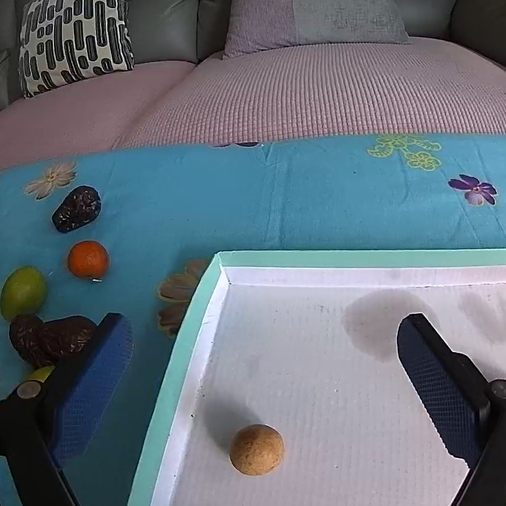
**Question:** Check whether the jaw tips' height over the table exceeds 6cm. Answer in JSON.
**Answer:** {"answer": true}

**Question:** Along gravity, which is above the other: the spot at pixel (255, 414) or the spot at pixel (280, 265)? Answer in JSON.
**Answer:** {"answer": "spot at pixel (280, 265)"}

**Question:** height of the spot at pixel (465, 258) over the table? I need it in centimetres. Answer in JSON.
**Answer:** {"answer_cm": 2.9}

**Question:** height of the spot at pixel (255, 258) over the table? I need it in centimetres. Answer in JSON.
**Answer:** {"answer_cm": 2.8}

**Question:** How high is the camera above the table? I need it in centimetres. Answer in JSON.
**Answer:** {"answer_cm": 19.2}

